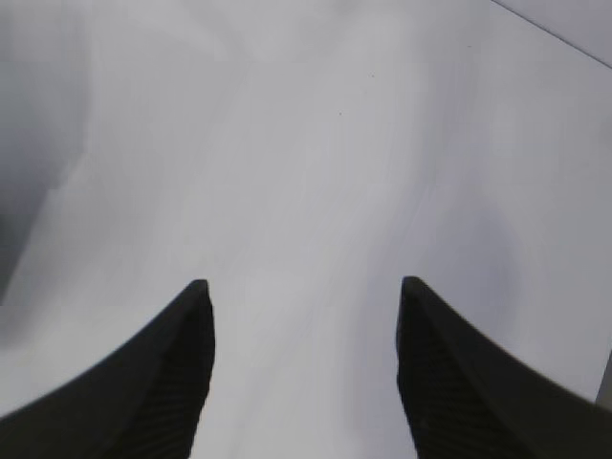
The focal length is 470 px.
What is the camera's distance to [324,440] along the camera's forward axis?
39.7 cm

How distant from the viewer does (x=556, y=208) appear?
1.459ft

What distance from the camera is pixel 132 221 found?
371mm

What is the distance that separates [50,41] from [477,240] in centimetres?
39.1

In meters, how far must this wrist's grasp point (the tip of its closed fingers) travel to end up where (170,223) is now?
0.278

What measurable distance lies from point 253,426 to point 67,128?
0.914 feet

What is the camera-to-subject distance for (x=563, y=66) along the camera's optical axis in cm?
45.0

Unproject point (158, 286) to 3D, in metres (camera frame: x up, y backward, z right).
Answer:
(-0.059, -0.373, -0.119)

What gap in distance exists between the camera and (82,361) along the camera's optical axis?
1.185 feet

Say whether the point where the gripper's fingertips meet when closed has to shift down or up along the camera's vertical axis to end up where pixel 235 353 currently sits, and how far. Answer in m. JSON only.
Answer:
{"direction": "down", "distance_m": 0.090}

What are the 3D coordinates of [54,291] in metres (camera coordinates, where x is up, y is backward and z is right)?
(-0.060, -0.358, -0.192)

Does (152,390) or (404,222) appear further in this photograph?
(404,222)

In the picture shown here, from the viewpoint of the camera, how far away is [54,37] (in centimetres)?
36.3

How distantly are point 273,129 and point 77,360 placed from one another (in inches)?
9.31

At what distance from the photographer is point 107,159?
368mm

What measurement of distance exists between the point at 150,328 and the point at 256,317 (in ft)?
0.998

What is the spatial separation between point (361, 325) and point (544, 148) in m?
0.239

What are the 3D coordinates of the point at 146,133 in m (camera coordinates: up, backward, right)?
(0.063, -0.375, -0.128)

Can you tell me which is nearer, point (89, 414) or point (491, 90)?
point (89, 414)

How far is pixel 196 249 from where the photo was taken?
0.380 meters

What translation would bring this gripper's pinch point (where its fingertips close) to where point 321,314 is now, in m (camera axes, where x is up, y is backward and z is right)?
(-0.061, -0.278, 0.013)

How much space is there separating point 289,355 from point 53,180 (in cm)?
23.1

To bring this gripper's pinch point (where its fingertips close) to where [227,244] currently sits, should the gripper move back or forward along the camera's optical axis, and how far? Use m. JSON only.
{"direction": "forward", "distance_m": 0.264}

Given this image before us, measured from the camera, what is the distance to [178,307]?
99 millimetres
